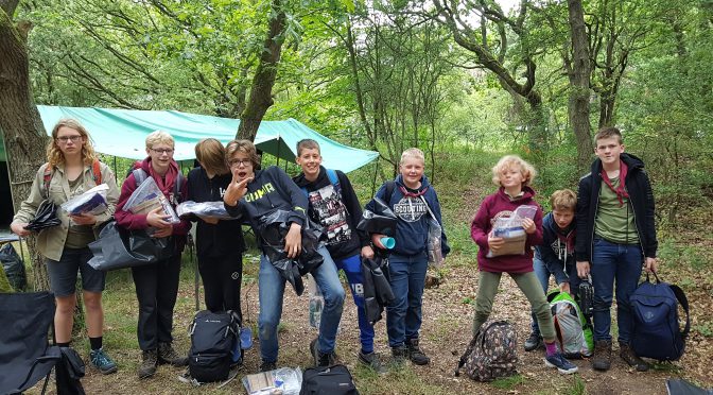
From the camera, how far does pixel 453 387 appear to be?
3090 mm

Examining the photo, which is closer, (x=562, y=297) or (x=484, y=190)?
(x=562, y=297)

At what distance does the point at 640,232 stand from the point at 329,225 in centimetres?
213

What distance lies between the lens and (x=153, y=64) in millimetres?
11250

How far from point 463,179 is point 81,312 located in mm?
10507

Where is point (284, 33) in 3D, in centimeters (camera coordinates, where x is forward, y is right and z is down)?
(377, -58, -133)

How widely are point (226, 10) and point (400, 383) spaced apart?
6.33 m

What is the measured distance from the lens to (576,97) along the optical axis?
6.52 metres

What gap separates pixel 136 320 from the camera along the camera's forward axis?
14.9 feet

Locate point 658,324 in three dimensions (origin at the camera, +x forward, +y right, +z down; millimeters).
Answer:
(3092, 2011, 845)

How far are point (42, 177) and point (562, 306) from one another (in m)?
3.72

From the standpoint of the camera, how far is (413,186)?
3314 millimetres

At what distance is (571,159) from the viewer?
970 centimetres

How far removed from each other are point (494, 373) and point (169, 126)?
20.2 ft

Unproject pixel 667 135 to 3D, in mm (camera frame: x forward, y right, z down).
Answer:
(7188, 4823, -961)

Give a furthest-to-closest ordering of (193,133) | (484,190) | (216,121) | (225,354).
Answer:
(484,190)
(216,121)
(193,133)
(225,354)

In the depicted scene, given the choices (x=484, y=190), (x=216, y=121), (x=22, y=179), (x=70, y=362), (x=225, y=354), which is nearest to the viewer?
(x=70, y=362)

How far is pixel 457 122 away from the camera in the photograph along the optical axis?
15.3 m

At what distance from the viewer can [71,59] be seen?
10.3 meters

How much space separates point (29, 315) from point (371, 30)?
7324 millimetres

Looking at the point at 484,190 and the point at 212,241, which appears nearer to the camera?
the point at 212,241

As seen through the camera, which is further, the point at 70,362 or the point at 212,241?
the point at 212,241

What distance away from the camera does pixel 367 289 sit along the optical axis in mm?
2965
